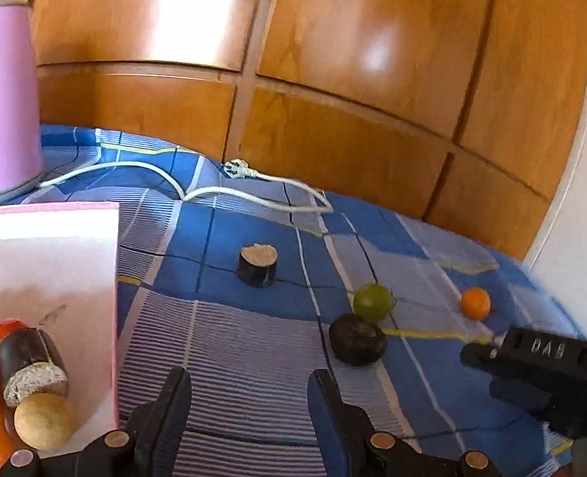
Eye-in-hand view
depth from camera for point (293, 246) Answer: Its depth is about 34.4 centimeters.
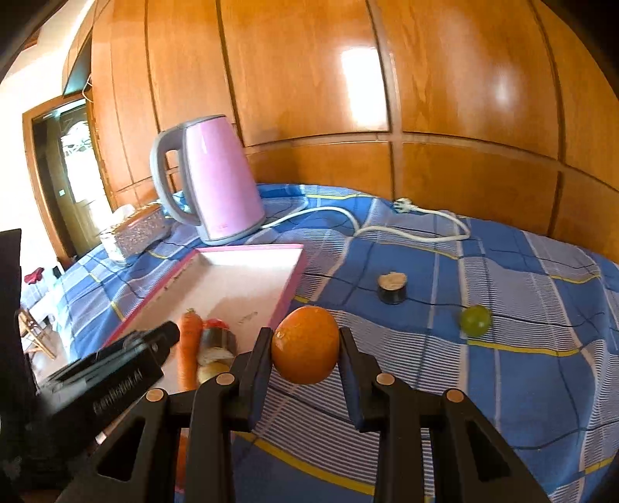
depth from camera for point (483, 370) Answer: Its depth is about 15.6 centimeters.
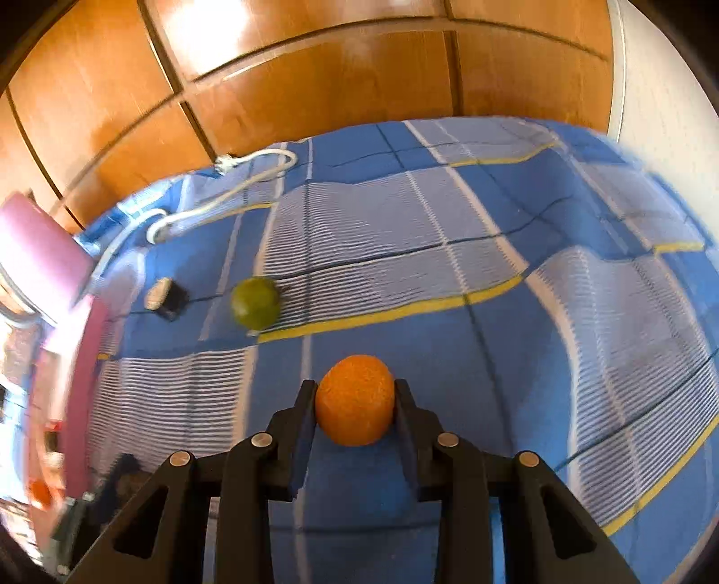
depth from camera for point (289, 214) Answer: Its depth is about 22.9 centimeters.
